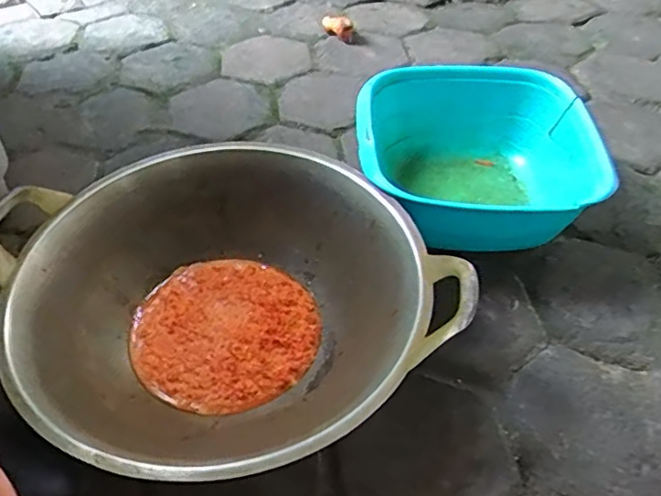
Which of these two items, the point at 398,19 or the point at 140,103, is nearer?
the point at 140,103

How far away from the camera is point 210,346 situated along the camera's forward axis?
723 mm

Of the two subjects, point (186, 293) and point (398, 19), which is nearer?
point (186, 293)

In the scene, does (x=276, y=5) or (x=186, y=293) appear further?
(x=276, y=5)

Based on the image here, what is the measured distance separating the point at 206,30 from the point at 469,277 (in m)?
0.988

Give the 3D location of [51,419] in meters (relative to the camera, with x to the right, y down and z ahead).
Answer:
(-0.260, 0.160, 0.556)

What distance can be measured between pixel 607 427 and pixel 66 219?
67.3cm

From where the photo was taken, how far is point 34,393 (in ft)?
1.894

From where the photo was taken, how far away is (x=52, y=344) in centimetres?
66.2

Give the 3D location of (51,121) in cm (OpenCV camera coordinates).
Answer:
(-50.9, -23.1, 108.9)

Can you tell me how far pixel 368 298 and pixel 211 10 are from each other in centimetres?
100.2

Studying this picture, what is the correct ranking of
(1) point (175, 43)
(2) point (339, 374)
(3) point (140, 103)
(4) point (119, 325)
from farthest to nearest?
1. (1) point (175, 43)
2. (3) point (140, 103)
3. (4) point (119, 325)
4. (2) point (339, 374)

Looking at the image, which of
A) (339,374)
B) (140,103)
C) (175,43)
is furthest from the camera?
(175,43)

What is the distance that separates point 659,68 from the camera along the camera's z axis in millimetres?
1168

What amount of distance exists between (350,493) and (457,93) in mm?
614

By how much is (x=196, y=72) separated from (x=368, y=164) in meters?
0.565

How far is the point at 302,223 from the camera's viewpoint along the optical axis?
0.822 m

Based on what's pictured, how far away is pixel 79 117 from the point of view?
109.7 cm

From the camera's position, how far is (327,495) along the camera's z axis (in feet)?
2.085

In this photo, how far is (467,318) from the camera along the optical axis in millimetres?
579

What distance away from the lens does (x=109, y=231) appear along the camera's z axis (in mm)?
789

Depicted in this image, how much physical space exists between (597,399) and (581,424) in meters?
0.042

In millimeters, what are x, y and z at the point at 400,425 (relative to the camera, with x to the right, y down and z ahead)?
(79, 200, 683)
